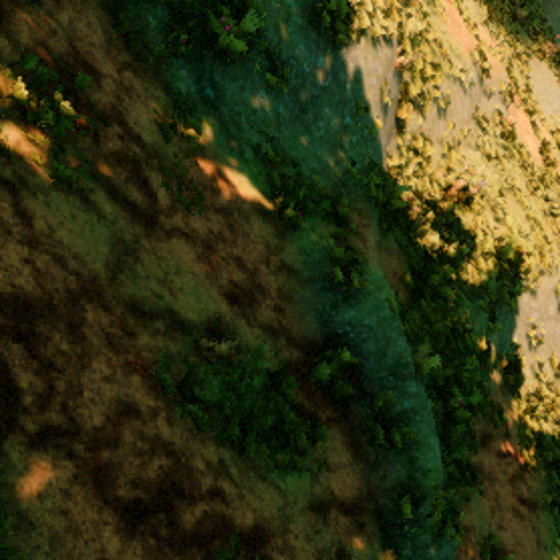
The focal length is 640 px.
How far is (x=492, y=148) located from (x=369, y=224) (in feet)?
23.3

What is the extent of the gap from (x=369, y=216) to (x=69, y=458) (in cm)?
728

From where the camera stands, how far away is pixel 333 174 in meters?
10.4

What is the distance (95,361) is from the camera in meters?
5.22

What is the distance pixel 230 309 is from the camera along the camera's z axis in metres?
7.17

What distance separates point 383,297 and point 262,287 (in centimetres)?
199

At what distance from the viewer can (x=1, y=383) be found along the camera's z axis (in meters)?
4.38

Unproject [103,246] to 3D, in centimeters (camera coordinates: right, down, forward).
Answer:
(-163, -27, 598)

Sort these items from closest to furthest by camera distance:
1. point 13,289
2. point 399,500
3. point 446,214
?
point 13,289 < point 399,500 < point 446,214

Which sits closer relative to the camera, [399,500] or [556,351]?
[399,500]

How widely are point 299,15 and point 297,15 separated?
5cm

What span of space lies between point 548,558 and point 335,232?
721cm

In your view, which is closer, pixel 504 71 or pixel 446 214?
pixel 446 214

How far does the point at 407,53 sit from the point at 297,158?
457cm

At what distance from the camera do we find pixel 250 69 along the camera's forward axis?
9.31 meters

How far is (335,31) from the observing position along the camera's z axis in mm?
10479

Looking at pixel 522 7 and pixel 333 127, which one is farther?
pixel 522 7

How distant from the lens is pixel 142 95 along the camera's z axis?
772 cm

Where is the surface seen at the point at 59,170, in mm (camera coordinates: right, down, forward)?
(-1951, -923, 5831)

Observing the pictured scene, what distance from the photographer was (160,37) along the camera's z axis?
835 cm

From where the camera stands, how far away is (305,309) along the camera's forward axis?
8.67m

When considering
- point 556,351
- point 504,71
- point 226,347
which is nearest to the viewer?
point 226,347

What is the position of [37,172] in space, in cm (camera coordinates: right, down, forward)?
(-210, -89, 571)
